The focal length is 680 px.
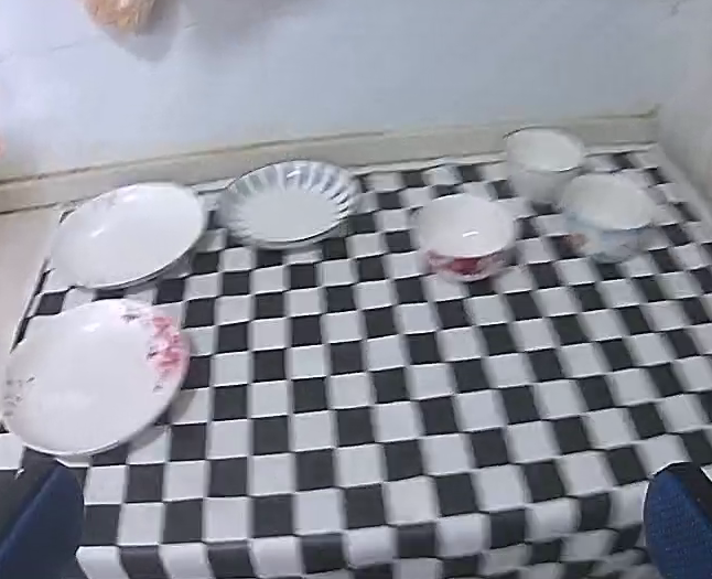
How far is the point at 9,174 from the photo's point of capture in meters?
0.90

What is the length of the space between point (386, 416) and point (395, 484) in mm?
76

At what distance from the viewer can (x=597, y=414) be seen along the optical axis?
600 millimetres

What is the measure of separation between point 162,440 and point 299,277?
0.826 ft

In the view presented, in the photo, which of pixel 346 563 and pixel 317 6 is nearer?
pixel 346 563

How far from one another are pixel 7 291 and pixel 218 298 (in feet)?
0.96

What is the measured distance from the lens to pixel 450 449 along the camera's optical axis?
0.59 metres

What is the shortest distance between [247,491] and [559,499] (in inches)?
10.44

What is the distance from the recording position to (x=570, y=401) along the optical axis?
613 mm

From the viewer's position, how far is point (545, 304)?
71.1 centimetres

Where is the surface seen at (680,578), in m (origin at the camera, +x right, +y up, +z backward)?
(0.052, -0.047, -0.094)

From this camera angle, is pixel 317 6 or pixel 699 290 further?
pixel 317 6

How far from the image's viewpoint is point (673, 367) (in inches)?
24.85

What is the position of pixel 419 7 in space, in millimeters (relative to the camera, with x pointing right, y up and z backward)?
(79, 351, -799)

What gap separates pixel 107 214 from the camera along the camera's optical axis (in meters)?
0.89

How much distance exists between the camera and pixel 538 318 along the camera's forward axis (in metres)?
0.70

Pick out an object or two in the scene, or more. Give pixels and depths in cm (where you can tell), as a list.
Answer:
- red-flowered bowl (468, 238)
- white bowl (546, 163): 86.5 cm
- plain white plate (130, 235): 85.6 cm
- pink-flowered plate (97, 375): 66.2 cm
- blue-patterned bowl (606, 213): 77.0 cm
- checkered cloth (455, 395): 63.2 cm

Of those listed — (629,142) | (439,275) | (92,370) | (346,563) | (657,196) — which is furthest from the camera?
(629,142)
